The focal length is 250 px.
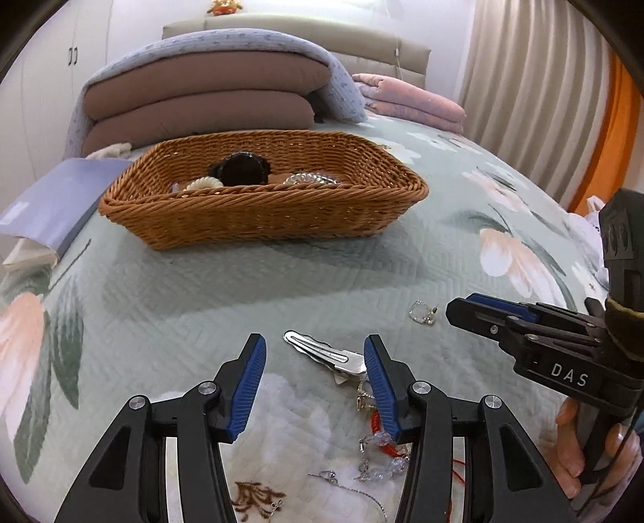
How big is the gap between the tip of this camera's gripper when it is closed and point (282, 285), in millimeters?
65

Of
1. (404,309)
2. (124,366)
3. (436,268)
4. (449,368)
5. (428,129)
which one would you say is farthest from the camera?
(428,129)

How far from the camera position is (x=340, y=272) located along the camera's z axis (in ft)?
0.66

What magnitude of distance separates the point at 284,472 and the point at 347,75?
2.529 feet

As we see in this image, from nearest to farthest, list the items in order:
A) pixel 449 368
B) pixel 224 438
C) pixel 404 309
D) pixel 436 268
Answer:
pixel 224 438 < pixel 449 368 < pixel 404 309 < pixel 436 268

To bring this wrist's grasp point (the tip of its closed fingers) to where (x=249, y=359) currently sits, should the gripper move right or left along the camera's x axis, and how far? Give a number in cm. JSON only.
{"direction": "left", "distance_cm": 2.7}

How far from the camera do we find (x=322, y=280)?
0.19 metres

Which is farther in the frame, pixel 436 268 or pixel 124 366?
pixel 436 268

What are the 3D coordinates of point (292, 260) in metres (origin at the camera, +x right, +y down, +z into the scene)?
(-0.020, -0.012, 0.202)

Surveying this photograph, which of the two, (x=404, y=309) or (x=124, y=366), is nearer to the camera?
(x=124, y=366)

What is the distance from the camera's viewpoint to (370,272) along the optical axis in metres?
0.20

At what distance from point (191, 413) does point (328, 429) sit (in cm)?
8.3

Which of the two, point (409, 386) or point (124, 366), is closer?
point (409, 386)

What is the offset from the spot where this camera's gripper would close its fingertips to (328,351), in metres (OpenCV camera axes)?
(0.007, 0.011, 0.017)

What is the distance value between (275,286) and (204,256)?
71 millimetres

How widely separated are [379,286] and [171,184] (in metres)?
0.27

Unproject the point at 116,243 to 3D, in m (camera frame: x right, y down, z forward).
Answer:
(-0.208, -0.034, 0.194)

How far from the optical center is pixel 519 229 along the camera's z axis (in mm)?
331

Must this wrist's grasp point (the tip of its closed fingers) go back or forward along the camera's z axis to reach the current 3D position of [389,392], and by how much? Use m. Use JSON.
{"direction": "back", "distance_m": 0.053}

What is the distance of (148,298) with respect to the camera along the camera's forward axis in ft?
0.52

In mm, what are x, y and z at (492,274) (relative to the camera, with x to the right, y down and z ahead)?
(194, -1, 225)

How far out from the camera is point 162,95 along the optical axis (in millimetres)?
367

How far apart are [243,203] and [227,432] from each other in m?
0.13

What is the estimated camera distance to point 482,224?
12.01 inches

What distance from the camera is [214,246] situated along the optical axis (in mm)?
204

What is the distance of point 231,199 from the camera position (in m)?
0.15

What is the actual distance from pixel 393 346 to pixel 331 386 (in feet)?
0.17
